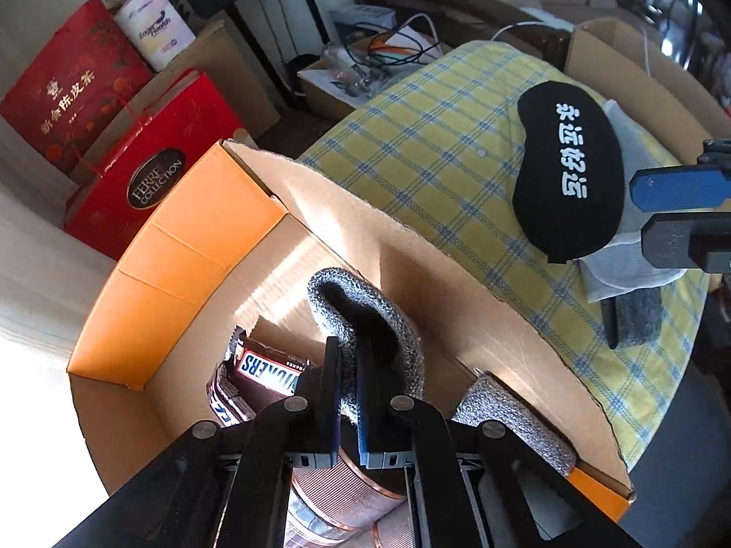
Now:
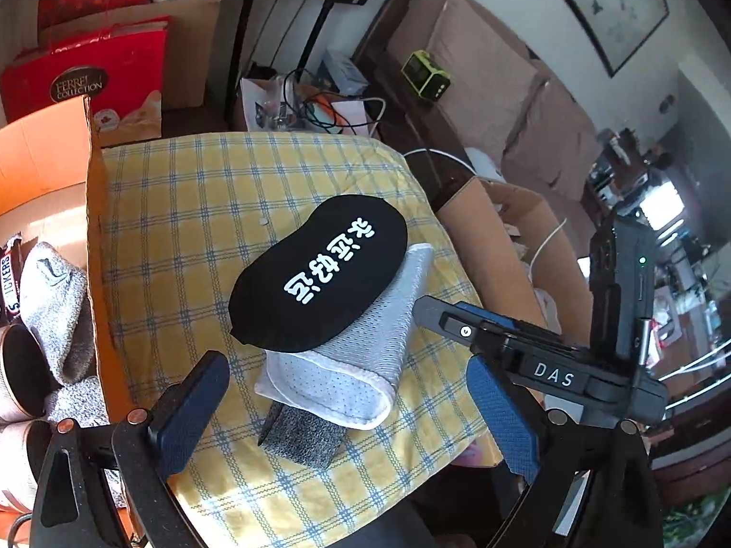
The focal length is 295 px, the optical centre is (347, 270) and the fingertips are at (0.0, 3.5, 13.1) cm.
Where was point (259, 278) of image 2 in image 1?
[539, 195]
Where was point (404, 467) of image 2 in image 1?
[691, 306]
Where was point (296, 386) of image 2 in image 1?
[618, 273]
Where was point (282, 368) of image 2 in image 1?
[602, 265]
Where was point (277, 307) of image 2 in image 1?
[572, 212]
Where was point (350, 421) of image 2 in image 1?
[668, 276]
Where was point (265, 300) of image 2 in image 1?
[560, 211]
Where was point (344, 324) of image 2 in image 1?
[620, 197]
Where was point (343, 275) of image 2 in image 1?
[589, 157]
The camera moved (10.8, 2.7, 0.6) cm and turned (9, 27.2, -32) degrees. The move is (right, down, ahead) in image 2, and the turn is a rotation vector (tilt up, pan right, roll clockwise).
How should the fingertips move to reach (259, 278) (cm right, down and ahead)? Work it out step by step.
In image 1: (539, 195)
Lens distortion: too large to triangulate
Estimated depth ~ 21.3 cm
Right of the camera = (x - centre x) * depth / focal length = (259 - 347) * 21.3 / 295 = -6.4 cm
Down from the camera = (y - centre y) * depth / focal length = (278 - 270) * 21.3 / 295 = 0.6 cm
From the fingertips = (right, down, depth) - fingertips = (-6.4, 0.6, 21.3) - (0.0, 3.5, 13.1) = (-6.4, -2.9, 8.2) cm
Between the fingers? no
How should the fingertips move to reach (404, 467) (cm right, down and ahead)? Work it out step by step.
In image 1: (691, 306)
Lens distortion: too large to triangulate
Estimated depth ~ 20.4 cm
Right of the camera ~ 4.8 cm
Down from the camera ~ 16.6 cm
From the fingertips = (right, down, depth) - fingertips = (4.8, 16.6, 20.4) - (0.0, 3.5, 13.1) = (4.8, 13.1, 7.3) cm
Between the fingers? no
